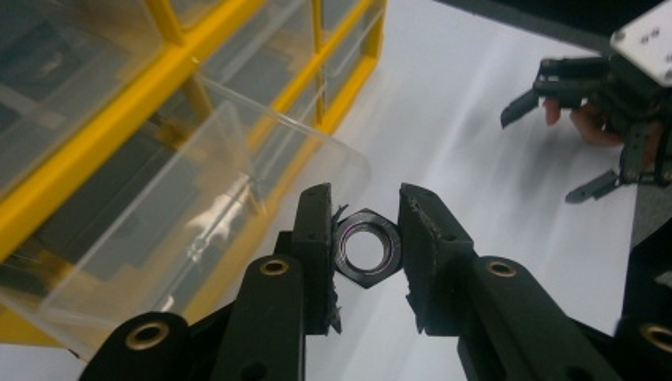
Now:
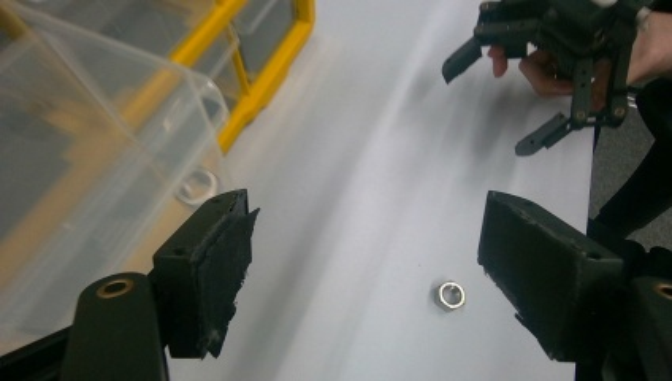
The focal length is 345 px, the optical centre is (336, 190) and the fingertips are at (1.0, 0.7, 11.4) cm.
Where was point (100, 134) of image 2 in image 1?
[223, 164]
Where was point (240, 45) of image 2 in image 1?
[326, 86]
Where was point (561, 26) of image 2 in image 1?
[620, 92]
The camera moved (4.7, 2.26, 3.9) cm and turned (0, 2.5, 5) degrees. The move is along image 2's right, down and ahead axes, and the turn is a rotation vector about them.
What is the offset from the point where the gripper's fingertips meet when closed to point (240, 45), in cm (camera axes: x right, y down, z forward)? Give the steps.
In image 1: (326, 86)
Lens distortion: small
Corrected for the turn = (326, 86) rotated by (0, -2.5, -5) degrees = (302, 88)
Disparity in x = 302 - 240 = 62 px
Pixels from centre = 302 - 336 = -34 px
Depth = (focal length * move right - pixels from centre * move ahead) / disparity = (345 * 4.7 - (-34) * 3.9) / 62 = (1621.5 - (-132.6)) / 62 = 1754.1 / 62 = 28.3 cm
Right of the camera ~ -7.9 cm
Down from the camera ~ -12.0 cm
From the fingertips = (right, down, depth) - fingertips = (-7.9, -12.0, 28.3) - (1.0, 0.7, 11.4) = (-8.9, -12.7, 16.9) cm
Between the fingers? no
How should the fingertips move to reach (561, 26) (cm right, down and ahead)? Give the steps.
In image 1: (620, 92)
Lens distortion: small
Corrected for the turn = (620, 92) rotated by (0, -2.5, -5) degrees = (586, 72)
Disparity in y = 72 - 26 = 46 px
Pixels from centre = 72 - 190 = -118 px
Depth = (focal length * move down - pixels from centre * move ahead) / disparity = (345 * 2.26 - (-118) * 3.9) / 46 = (779.7 - (-460.2)) / 46 = 1239.9 / 46 = 27.0 cm
Right of the camera ~ 17.9 cm
Down from the camera ~ -13.0 cm
From the fingertips = (right, down, depth) - fingertips = (17.9, -13.0, 27.0) - (1.0, 0.7, 11.4) = (16.9, -13.7, 15.6) cm
Between the fingers? no
